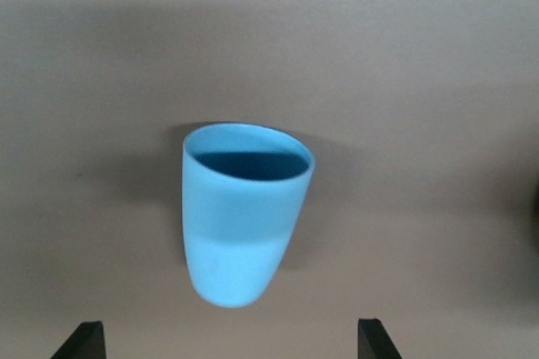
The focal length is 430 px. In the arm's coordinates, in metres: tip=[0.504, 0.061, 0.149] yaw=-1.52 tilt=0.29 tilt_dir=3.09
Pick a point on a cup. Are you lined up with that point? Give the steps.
Cup: pixel (225, 239)
Where the gripper would land: (243, 219)
Error right in the picture ≈ -0.011 m
Error up in the picture ≈ -0.014 m
Picture right, in the arm's axes = (cos(yaw), sin(yaw)) = (cos(-1.52), sin(-1.52)) = (0.051, -0.999)
Picture up, in the arm's axes = (-sin(yaw), cos(yaw)) = (0.999, 0.051)
Move = error right * picture right + error up * picture up = -0.011 * (0.051, -0.999) + (-0.014) * (0.999, 0.051) = (-0.015, 0.010) m
Target = tip + move = (0.504, 0.061) + (-0.015, 0.010) = (0.489, 0.071) m
Length of the move = sqrt((-0.015)^2 + 0.010^2) = 0.018 m
Lined up (within 0.02 m)? 0.018 < 0.02, so yes
